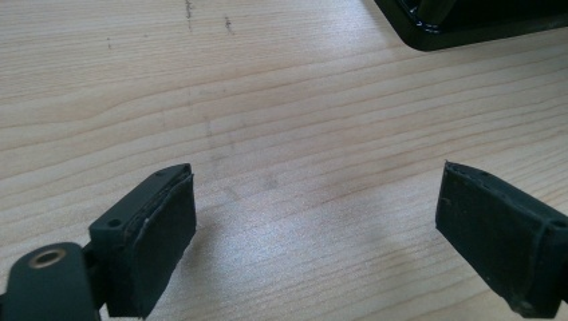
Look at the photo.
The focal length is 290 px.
[request] Please report the distance between the lens and the surface at (109,181).
[reply] ~4.7 inches.
[request] Compare the surface at (236,51) with the surface at (415,162): which one is closer to the camera?
[reply] The surface at (415,162).
[request] From where this photo was taken, how far away is the surface at (47,43)?
[reply] ~6.0 inches.
[request] distance camera the surface at (365,28)
[reply] ~6.8 inches.
[request] How far away from the viewer does the surface at (229,182) sit?
[reply] ~4.8 inches.
[request] Does the surface at (537,36) fall at a range of less than 20 inches from the camera? (yes/no)
[reply] Yes.
[request] Taking depth into account, what's the distance between the surface at (236,51) and the surface at (229,182)?
[reply] ~3.0 inches.
[request] How much is the distance from the surface at (415,162) to the surface at (109,181)?
[reply] ~5.2 inches.
